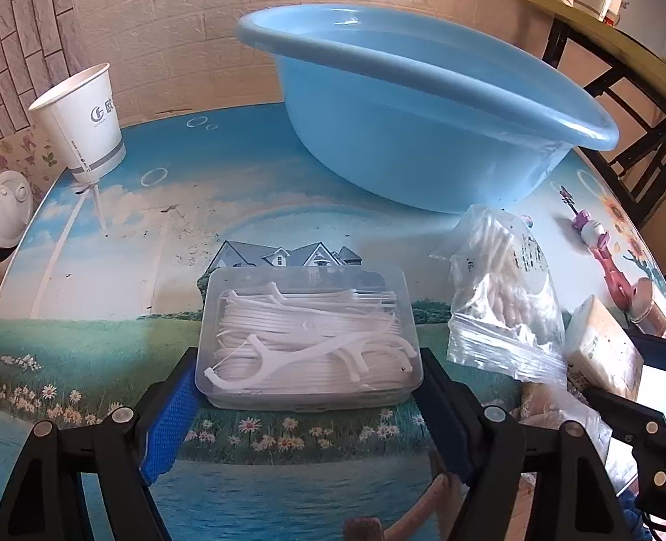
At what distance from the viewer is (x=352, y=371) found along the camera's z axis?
0.10 meters

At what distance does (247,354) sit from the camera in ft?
0.32

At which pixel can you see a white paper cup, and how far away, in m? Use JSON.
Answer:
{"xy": [80, 121], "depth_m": 0.143}

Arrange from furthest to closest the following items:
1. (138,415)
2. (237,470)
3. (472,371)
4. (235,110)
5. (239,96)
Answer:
(239,96) > (235,110) > (472,371) > (237,470) > (138,415)

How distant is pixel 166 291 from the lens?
0.14m

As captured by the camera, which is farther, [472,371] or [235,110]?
[235,110]

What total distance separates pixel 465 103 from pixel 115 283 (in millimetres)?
179

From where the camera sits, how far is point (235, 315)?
10.8cm

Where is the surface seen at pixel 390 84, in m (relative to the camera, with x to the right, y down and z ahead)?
(0.022, -0.067, 0.096)

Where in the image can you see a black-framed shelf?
(610, 31)

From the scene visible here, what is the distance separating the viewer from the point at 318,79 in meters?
0.12

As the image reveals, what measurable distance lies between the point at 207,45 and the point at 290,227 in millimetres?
604

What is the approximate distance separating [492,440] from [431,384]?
0.102 ft

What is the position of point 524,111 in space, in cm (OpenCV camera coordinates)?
(6.4, -5.1, 7.6)

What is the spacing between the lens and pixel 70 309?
0.12 m

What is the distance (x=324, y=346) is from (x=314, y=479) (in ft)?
0.17

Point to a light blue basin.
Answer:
[425, 96]

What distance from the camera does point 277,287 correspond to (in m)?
0.12

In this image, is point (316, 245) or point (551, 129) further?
point (316, 245)

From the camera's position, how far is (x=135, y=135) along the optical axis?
8.86 inches
